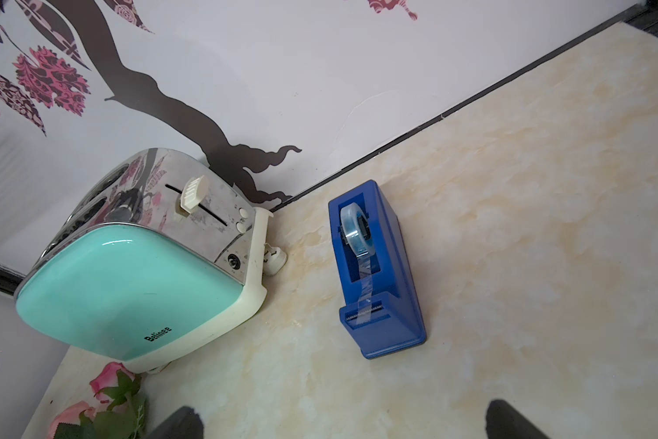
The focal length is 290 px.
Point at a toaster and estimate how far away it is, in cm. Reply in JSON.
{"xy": [141, 282], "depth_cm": 31.3}
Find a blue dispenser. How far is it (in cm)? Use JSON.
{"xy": [381, 316], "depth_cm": 23.7}
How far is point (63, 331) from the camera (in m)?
0.360
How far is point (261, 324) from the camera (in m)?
0.390
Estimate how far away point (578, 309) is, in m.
0.218
